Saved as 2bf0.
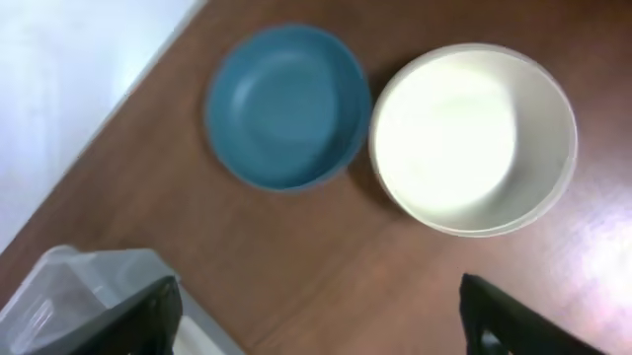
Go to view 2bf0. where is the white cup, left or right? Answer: Right.
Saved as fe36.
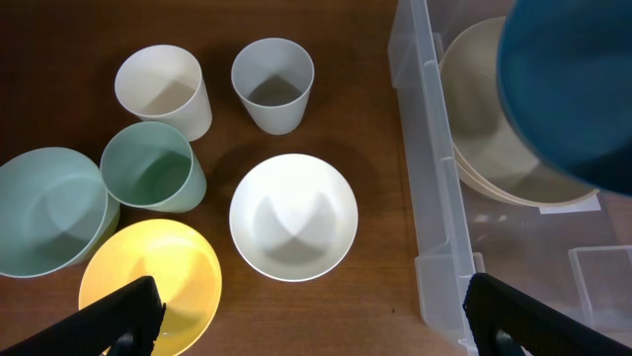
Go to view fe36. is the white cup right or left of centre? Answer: Left.
